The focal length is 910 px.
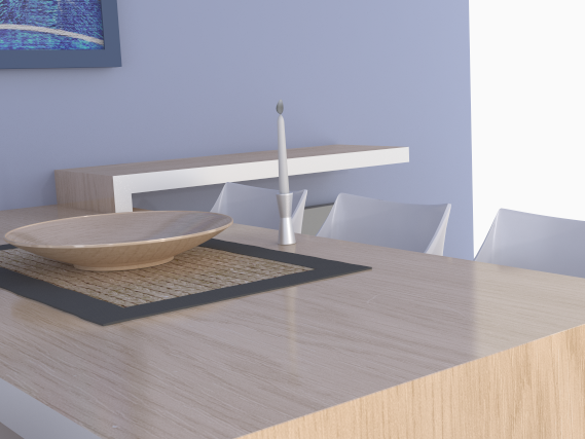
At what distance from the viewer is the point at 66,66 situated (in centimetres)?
321

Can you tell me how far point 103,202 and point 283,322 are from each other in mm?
1663

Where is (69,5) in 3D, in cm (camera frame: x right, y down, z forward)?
(-76, -74, 320)

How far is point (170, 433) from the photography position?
1013 mm

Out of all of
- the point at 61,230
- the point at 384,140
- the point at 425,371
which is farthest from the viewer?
the point at 384,140

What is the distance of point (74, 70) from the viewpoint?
10.9 ft

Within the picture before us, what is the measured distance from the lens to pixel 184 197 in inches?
142

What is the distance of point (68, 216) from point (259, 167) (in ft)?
2.27

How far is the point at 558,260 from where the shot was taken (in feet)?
6.68

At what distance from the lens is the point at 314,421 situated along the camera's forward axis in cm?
105

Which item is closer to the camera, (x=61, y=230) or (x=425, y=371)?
(x=425, y=371)

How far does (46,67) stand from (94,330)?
190cm

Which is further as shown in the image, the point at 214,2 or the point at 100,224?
the point at 214,2

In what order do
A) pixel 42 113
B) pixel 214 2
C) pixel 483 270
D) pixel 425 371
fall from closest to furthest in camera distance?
pixel 425 371, pixel 483 270, pixel 42 113, pixel 214 2

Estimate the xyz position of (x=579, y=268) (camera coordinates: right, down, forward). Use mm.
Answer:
(641, 110, 1999)

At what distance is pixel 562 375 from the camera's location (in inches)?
52.5

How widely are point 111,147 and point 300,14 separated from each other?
1033 mm

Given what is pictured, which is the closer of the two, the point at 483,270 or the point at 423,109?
the point at 483,270

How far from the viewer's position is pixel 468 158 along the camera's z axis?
4.58 meters

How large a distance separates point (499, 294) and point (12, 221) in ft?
5.90

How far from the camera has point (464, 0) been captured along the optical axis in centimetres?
446

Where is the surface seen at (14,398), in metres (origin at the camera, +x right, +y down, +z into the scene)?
(-0.36, 0.23, 1.22)

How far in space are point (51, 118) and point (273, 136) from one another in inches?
37.7
